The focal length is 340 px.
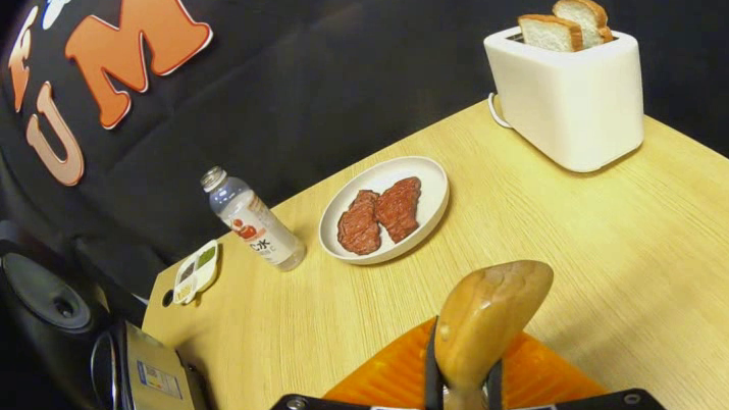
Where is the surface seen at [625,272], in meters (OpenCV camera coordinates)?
(0.212, 0.073, 0.206)

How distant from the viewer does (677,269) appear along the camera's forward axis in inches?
6.82

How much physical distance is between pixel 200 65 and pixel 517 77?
1.791 feet

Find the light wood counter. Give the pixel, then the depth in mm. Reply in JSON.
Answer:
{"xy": [671, 262], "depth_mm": 181}

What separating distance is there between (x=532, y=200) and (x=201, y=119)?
1.991 feet

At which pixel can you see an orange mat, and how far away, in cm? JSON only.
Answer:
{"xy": [538, 374], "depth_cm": 8.4}

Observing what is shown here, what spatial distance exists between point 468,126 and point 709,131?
0.502 metres

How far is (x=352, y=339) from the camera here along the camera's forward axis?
1.071 ft

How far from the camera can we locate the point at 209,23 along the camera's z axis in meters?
0.461

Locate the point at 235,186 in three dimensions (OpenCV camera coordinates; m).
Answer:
(-0.177, -0.024, 0.418)

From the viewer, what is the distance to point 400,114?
1.975ft

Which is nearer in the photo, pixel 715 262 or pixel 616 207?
pixel 715 262

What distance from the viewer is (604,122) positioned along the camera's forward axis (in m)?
0.246

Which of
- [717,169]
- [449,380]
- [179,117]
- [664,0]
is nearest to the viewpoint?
[449,380]

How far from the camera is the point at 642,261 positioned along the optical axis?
0.201 meters

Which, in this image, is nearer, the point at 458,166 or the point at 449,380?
the point at 449,380

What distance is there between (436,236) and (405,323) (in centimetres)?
12.3

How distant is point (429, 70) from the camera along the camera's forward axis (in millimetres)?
548

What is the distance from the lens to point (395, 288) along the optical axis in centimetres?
34.8
